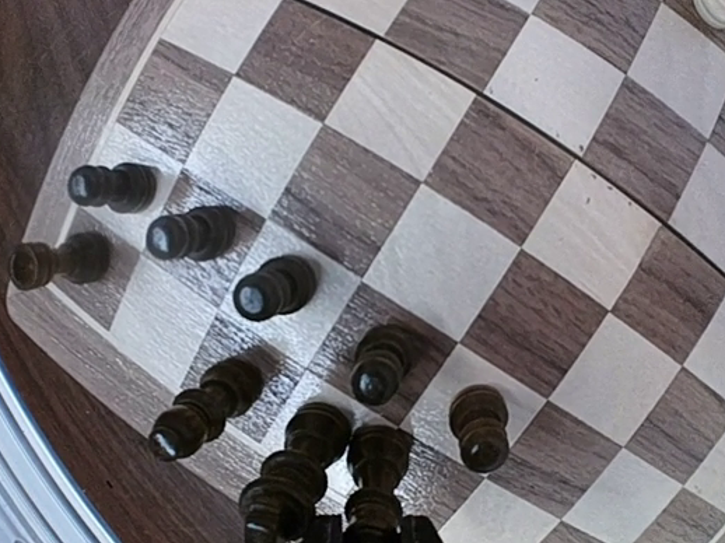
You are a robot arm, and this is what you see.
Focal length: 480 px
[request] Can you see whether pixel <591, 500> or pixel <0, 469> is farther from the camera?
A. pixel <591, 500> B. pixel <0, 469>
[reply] B.
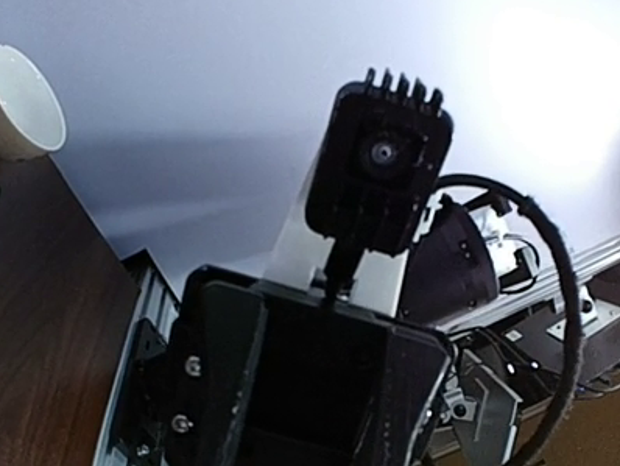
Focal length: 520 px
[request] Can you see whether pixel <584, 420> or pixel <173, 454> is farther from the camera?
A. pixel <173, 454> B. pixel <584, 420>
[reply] B.
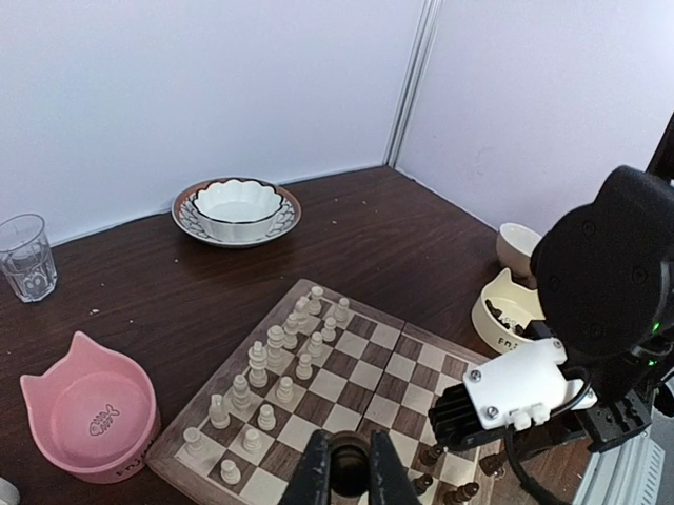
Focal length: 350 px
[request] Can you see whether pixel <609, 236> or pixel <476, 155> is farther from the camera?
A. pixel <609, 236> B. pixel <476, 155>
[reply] B.
